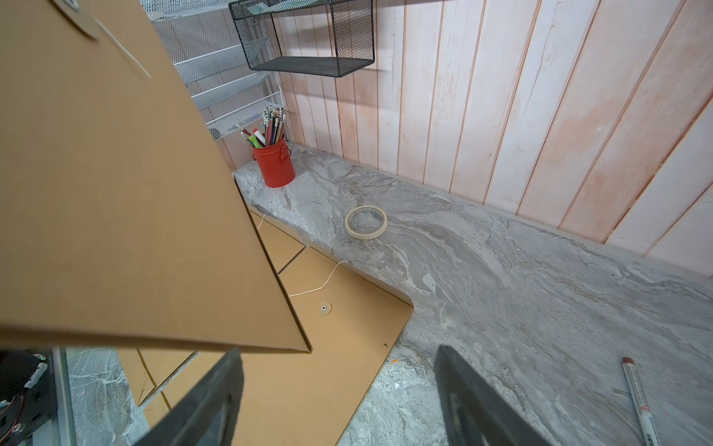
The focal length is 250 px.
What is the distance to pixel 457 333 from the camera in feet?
1.17

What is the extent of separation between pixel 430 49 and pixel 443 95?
8.5 centimetres

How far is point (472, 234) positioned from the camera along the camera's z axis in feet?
1.56

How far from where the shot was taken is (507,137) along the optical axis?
47.7cm

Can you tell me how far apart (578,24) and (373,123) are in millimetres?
413

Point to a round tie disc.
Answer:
(72, 7)

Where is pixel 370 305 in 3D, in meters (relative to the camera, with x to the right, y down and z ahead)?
(0.045, 0.129, 0.404)

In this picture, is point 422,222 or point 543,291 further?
point 422,222

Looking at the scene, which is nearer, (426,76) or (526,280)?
(526,280)

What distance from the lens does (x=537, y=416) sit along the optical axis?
0.919 ft

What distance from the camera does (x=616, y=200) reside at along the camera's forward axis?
40.8cm

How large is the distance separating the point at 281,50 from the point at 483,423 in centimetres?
83.9

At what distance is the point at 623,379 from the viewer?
29.0cm

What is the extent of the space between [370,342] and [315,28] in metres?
0.66

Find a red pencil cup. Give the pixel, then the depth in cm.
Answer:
(273, 166), 66.9 cm

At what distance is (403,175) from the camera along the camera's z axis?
69.0 cm

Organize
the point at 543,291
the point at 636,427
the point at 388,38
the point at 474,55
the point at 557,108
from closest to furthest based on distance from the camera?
1. the point at 636,427
2. the point at 543,291
3. the point at 557,108
4. the point at 474,55
5. the point at 388,38

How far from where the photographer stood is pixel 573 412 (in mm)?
277

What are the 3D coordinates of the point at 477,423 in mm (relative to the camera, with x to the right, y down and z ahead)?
(38, 53, 70)
